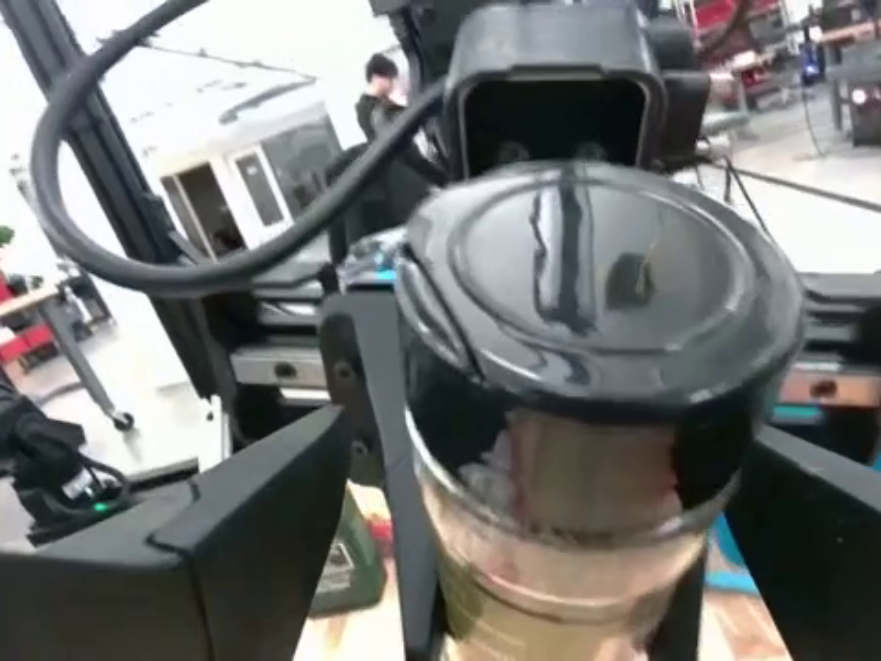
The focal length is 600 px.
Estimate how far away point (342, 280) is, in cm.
15.7
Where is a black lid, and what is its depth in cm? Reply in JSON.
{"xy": [593, 287], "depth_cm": 6.1}
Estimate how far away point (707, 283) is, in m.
0.062
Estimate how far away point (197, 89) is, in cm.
387.2
